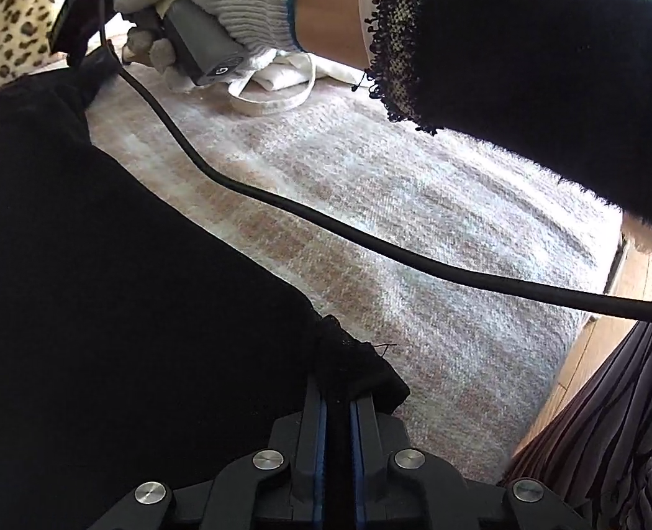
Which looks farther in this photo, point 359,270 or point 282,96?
point 282,96

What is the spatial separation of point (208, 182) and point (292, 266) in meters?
0.07

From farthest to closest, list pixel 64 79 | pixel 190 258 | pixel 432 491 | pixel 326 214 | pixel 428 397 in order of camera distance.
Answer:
1. pixel 64 79
2. pixel 326 214
3. pixel 190 258
4. pixel 428 397
5. pixel 432 491

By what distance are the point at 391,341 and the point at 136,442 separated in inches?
3.86

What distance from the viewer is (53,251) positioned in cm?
14.4

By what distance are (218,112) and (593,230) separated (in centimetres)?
26.4

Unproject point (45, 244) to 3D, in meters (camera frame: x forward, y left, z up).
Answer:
(0.145, 0.134, 0.012)

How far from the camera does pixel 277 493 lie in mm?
67

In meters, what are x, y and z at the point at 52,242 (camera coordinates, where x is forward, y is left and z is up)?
(0.147, 0.130, 0.013)

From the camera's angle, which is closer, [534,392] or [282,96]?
[534,392]

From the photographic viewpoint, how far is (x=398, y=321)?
0.472 ft

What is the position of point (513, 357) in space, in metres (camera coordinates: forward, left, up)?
(0.139, -0.077, -0.037)

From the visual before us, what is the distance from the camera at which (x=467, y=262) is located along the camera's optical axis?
0.17 m

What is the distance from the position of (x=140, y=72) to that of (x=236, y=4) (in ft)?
0.58

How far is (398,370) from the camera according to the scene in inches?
5.17

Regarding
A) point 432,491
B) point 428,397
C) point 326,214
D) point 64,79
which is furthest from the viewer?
point 64,79

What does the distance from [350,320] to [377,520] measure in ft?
0.29

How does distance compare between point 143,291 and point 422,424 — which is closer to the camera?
point 422,424

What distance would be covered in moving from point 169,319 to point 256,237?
54mm

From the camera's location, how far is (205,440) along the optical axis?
110mm

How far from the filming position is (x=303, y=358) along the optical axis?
0.417 feet

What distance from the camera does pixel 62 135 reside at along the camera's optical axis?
19.7 cm

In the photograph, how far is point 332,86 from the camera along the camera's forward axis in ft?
0.92
